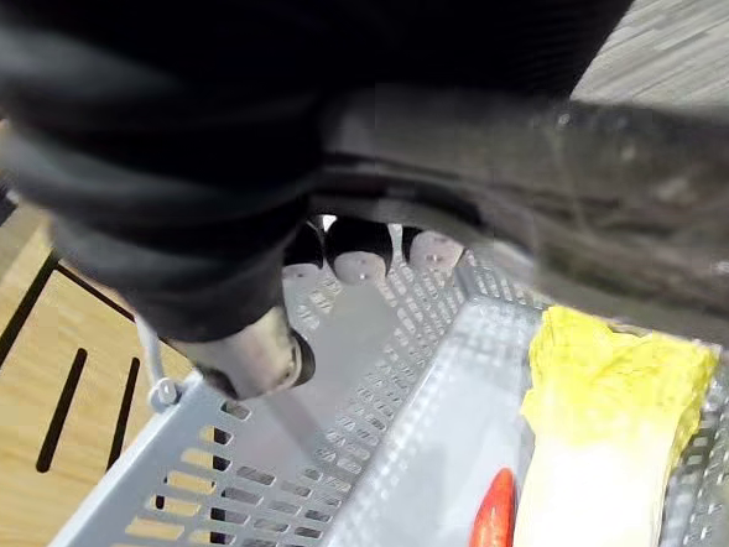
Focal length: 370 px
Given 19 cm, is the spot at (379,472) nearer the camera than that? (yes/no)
no
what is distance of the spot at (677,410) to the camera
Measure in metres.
approximately 0.194 m
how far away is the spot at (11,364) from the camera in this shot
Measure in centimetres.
approximately 49.0 cm
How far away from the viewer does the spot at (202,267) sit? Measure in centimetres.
approximately 6.1 cm
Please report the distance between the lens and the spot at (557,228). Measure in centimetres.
approximately 6.2 cm
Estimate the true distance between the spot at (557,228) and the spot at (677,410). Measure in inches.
approximately 8.1 in
